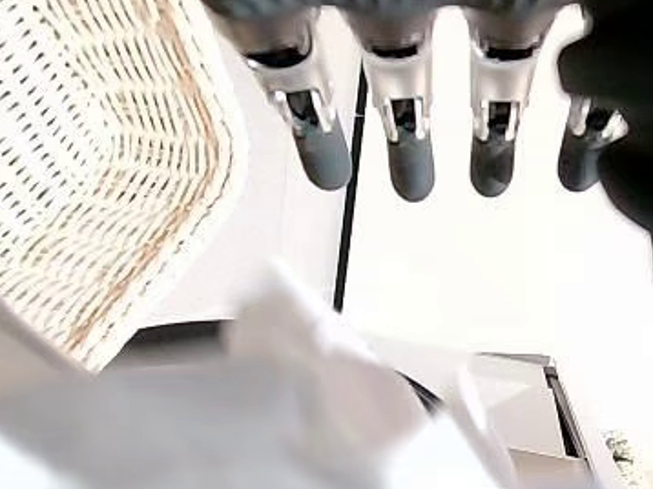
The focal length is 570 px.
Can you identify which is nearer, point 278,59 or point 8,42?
point 278,59

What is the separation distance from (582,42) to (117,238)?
0.287 metres

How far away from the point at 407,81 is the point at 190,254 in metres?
0.198

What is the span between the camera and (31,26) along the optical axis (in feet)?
0.990

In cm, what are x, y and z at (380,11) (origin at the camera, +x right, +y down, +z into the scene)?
(0.9, -3.6, 9.8)

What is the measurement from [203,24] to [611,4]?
26.5 centimetres

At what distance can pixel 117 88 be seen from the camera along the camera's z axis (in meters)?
0.333

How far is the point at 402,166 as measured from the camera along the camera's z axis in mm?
172

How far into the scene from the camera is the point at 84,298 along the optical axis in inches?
11.69

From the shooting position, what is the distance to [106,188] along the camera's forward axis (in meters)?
0.340

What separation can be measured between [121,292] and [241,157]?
10.1 centimetres

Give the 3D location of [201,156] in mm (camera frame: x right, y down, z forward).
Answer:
(-66, -46, 345)

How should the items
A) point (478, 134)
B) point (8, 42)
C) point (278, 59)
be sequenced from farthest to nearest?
point (8, 42), point (478, 134), point (278, 59)

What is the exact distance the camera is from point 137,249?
12.46 inches

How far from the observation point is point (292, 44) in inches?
4.80

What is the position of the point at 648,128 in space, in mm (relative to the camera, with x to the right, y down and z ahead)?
(35, -13, 61)

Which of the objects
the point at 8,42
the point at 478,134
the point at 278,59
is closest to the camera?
the point at 278,59

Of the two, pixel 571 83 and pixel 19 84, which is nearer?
pixel 571 83

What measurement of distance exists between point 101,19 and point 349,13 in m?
0.243

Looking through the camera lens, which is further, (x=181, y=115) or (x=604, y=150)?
(x=181, y=115)

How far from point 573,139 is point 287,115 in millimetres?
74

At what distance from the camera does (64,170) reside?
327mm

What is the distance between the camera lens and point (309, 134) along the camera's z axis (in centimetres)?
16.3
